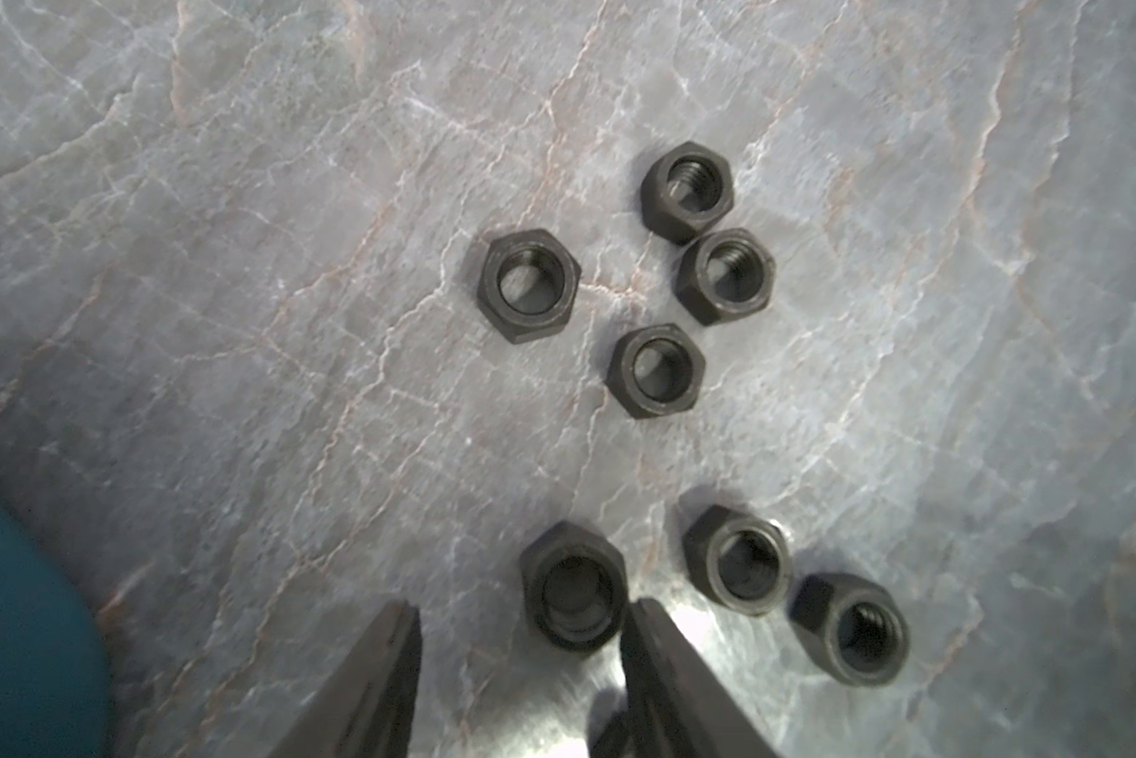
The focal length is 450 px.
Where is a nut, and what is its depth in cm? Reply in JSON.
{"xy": [529, 282], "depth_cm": 12.1}
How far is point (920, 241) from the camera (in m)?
0.13
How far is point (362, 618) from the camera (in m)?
0.11
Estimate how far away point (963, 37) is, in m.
0.14
